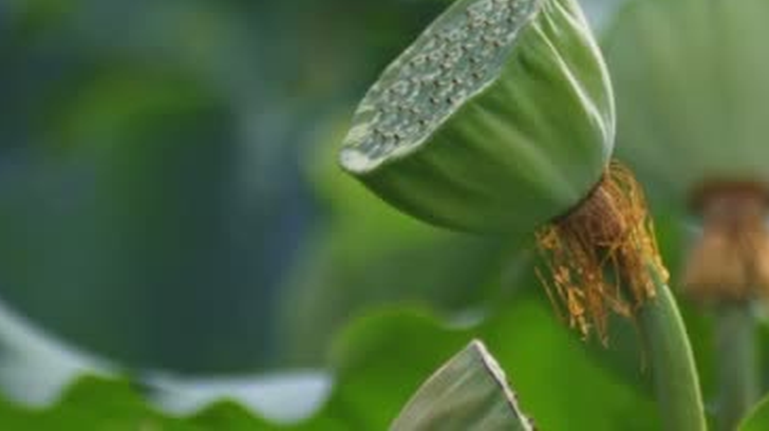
Question: What would you say the width of the yellow stamen remnant located at <601, 254> is?
Answer: 25 millimetres

Question: Tell me the distance between the camera and the yellow stamen remnant located at <601, 254>.
Answer: 638 millimetres

